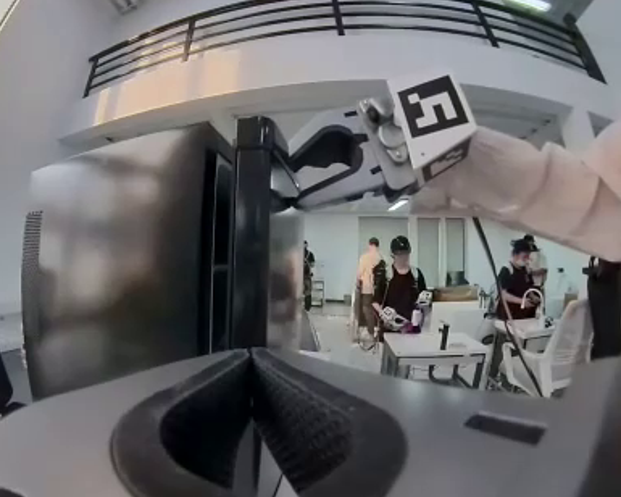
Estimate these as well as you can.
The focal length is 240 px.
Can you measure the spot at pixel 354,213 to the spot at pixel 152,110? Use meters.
~4.92 m

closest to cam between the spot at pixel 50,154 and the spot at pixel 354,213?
the spot at pixel 50,154

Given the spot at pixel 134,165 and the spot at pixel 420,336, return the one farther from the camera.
the spot at pixel 420,336

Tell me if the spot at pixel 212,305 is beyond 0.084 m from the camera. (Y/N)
Y

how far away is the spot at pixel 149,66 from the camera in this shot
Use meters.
~1.85 m

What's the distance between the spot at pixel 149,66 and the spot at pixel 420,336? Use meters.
~3.70 m

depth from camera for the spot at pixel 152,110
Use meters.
~1.67 m

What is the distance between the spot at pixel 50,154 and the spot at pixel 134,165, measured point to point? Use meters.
~3.18 m

